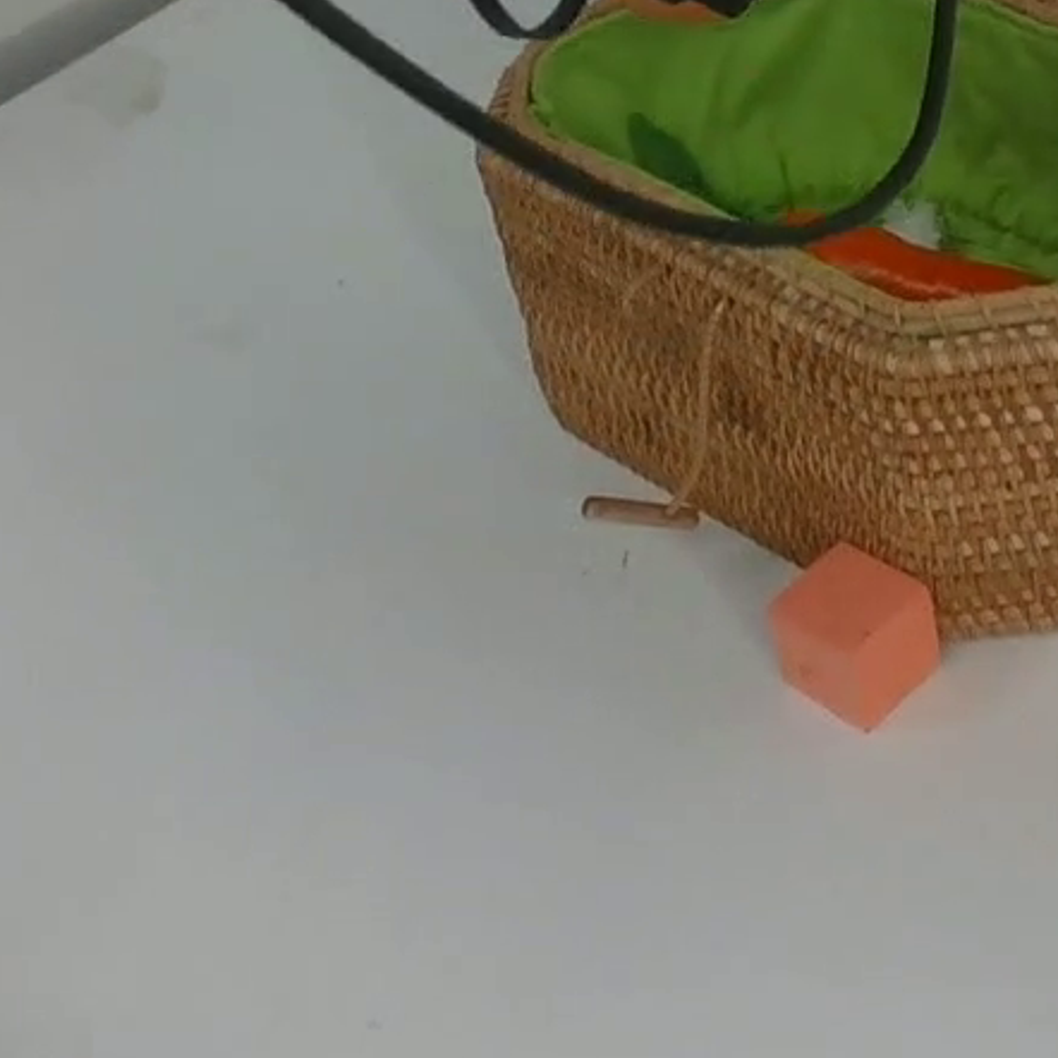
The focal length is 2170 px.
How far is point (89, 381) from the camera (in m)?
0.859
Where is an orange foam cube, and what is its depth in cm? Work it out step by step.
Pixel: (846, 618)
Opposite edges: (799, 691), (913, 577)
Size in pixels = √((913 − 799)² + (691 − 577)²) = 161 px
True size ≈ 5.0 cm
Distance = focal length × true size / size in pixels = 2170 × 5.0 / 161 = 67.4 cm
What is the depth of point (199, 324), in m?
0.877
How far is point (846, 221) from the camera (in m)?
0.702
